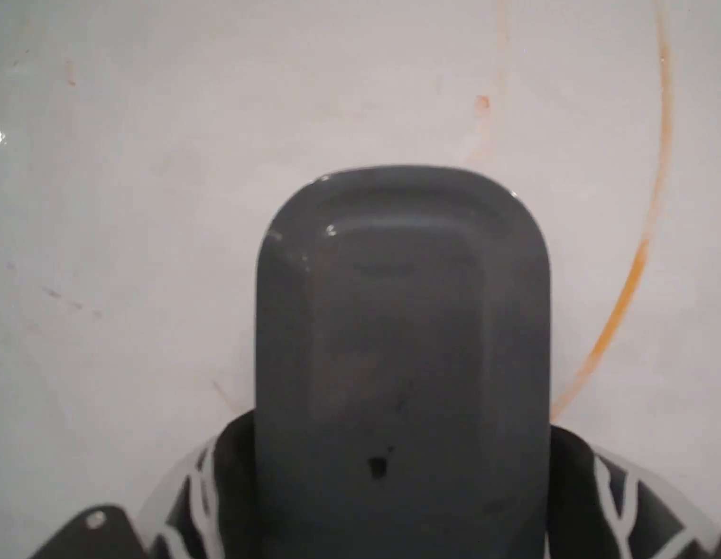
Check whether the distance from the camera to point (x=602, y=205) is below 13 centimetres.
yes
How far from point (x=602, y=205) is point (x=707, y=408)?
5.6 centimetres
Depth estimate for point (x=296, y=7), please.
11.6 centimetres
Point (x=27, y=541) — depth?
12.2 centimetres
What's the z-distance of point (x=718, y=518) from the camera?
9.2 centimetres
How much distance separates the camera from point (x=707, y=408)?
9.5 centimetres
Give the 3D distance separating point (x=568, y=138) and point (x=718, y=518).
10.3 centimetres
